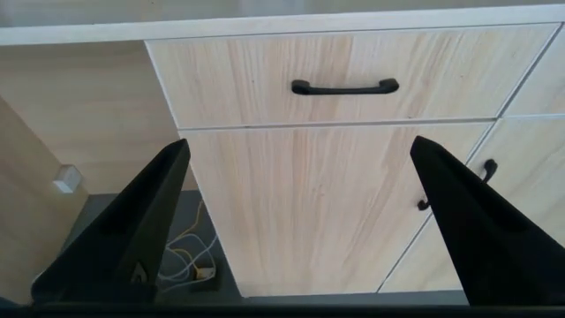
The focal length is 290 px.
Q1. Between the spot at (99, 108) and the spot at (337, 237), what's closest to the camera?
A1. The nearer one is the spot at (337, 237).

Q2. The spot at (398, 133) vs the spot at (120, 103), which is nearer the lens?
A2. The spot at (398, 133).

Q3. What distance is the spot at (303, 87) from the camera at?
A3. It's 35.7 centimeters away.

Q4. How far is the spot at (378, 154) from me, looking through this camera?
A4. Estimated at 49.6 centimeters.

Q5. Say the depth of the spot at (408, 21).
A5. Around 32.1 centimeters.

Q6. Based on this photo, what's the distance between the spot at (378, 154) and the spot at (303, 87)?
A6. Looks like 21.1 centimeters.

